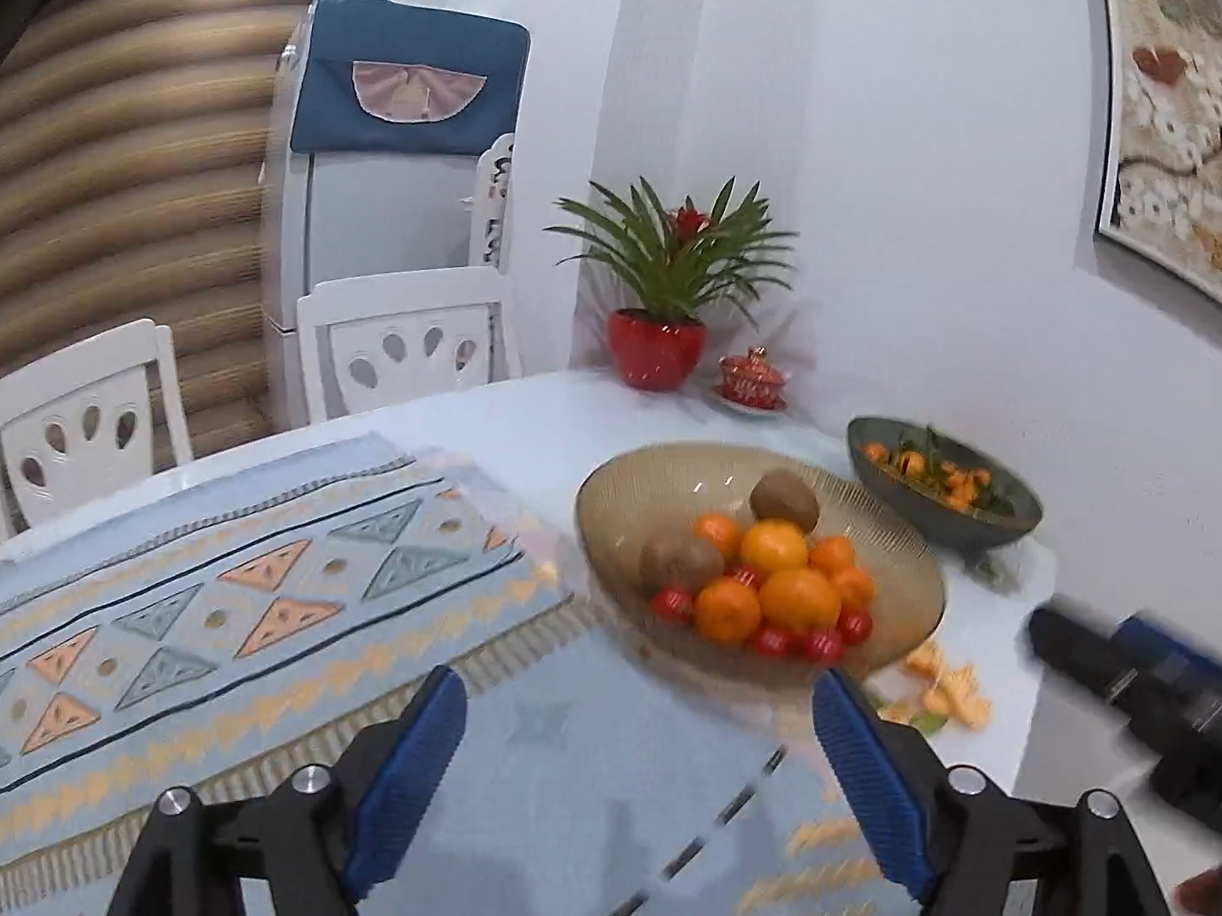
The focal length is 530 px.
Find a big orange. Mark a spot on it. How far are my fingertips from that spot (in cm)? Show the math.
Where the fingertips would meet: pixel (636, 673), depth ~ 13.1 cm
Big orange: pixel (799, 601), depth ~ 33.6 cm
Ahead = object depth - fingertip depth = 33.6 - 13.1 = 20.5 cm
Right of the fingertips ~ 10.7 cm
Down from the fingertips ~ 0.9 cm
Distance = sqrt(ahead**2 + right**2 + down**2) = sqrt(20.5**2 + 10.7**2 + 0.9**2) = 23.1 cm
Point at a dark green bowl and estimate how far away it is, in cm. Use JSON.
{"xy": [947, 528], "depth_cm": 47.6}
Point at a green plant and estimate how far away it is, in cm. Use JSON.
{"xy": [680, 260], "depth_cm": 68.3}
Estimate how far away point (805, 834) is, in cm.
22.6
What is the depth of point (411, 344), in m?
0.723
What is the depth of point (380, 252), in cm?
98.3
